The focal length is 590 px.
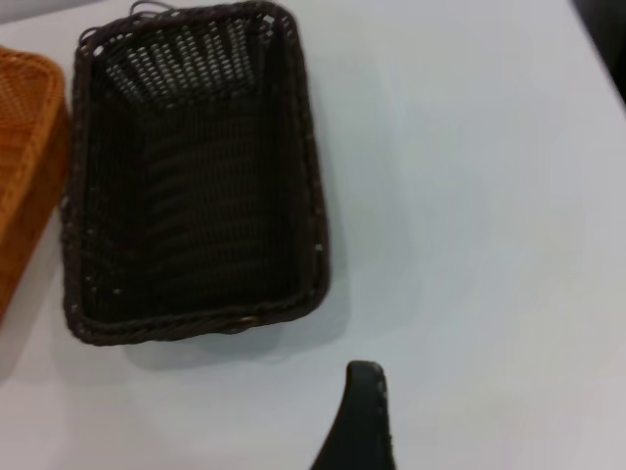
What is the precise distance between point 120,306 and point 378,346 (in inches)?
8.64

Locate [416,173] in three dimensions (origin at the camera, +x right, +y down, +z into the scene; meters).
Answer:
(0.102, -0.062, 0.559)

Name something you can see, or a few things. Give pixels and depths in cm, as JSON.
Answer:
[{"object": "black basket", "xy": [192, 186], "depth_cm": 59.2}]

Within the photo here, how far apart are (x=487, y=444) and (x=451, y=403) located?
3.8 centimetres

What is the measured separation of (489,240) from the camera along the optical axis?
1.707ft

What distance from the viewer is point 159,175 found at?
1.981ft

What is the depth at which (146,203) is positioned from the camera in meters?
0.59

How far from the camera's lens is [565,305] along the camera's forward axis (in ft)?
1.60

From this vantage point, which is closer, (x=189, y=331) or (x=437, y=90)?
(x=189, y=331)

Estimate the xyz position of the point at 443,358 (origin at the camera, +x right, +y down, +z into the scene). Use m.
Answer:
(0.110, 0.096, 0.485)

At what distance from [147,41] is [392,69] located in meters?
0.25

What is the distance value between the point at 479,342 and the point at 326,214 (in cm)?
16.3

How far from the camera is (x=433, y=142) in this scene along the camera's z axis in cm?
56.9

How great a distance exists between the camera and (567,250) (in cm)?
50.6

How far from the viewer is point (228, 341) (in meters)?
0.52

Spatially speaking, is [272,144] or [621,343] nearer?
[621,343]

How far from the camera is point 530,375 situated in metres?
0.47

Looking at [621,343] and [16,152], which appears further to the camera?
[16,152]
